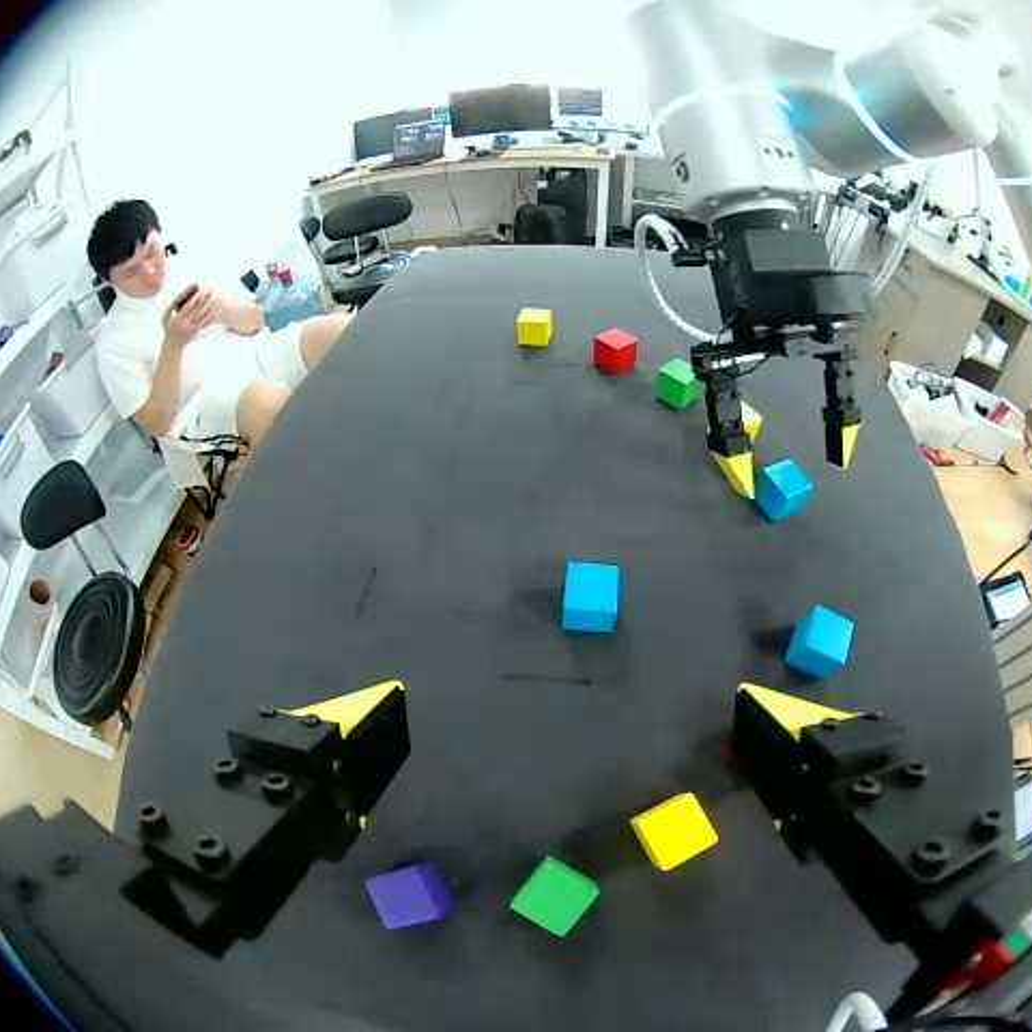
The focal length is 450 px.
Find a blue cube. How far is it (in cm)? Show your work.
Location: (594, 581)
Edges: (588, 630), (593, 563)
Span in pixels = √((593 - 588)² + (630 - 563)²) = 67 px
True span ≈ 3.8 cm
Distance = focal length × true span / span in pixels = 450 × 3.8 / 67 = 25.5 cm
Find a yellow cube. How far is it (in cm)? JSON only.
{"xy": [674, 828], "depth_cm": 17.5}
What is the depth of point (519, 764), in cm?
22.1
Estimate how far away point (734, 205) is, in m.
0.21
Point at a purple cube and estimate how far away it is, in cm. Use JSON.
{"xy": [411, 897], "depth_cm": 14.9}
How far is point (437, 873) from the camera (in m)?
0.18
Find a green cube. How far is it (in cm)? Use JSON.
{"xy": [555, 897], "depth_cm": 15.5}
